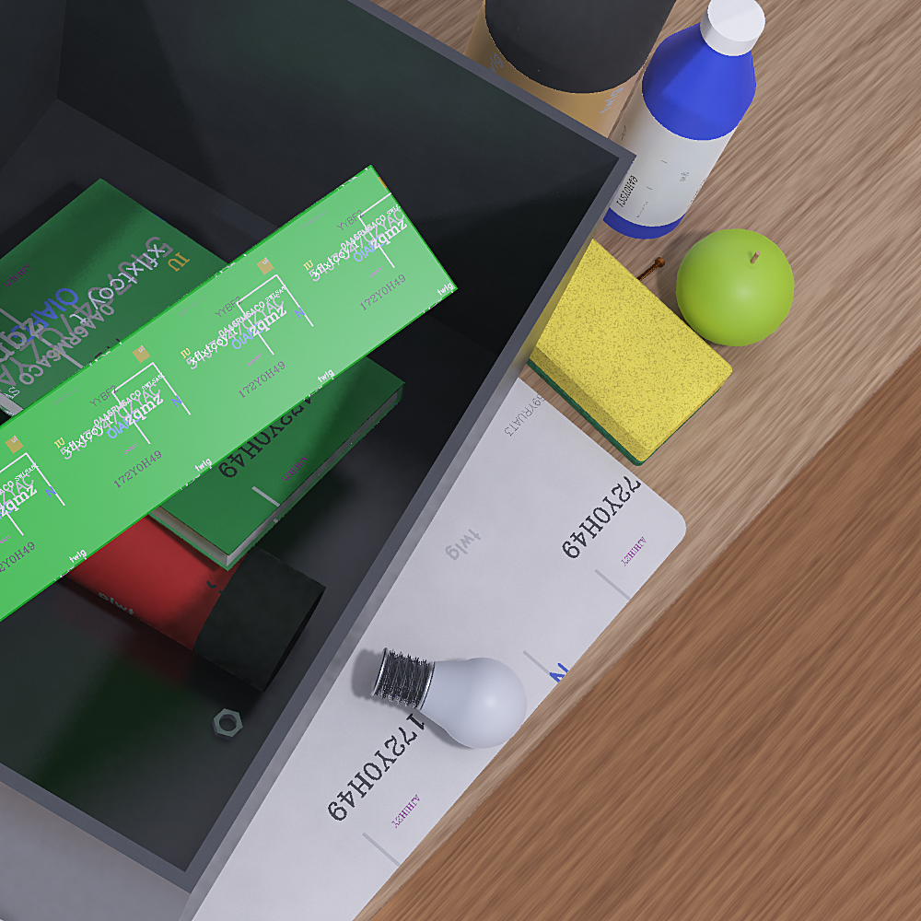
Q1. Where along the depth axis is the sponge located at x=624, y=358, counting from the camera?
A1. 49.4 inches.

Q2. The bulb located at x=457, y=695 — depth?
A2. 44.9 inches.

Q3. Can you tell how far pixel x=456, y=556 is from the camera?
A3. 47.7 inches.

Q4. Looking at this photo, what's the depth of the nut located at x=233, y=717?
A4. 45.1 inches.

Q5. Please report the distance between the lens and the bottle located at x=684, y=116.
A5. 47.4 inches.

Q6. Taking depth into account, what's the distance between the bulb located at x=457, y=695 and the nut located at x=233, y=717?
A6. 4.4 inches.

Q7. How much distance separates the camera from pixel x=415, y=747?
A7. 45.9 inches.

